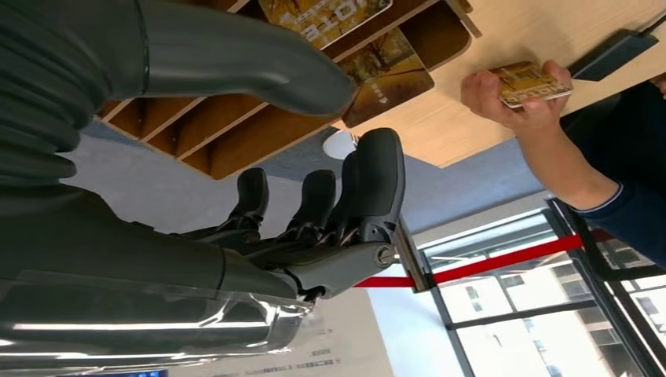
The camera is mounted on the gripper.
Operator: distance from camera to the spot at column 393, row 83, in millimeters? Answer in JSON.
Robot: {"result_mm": 200}
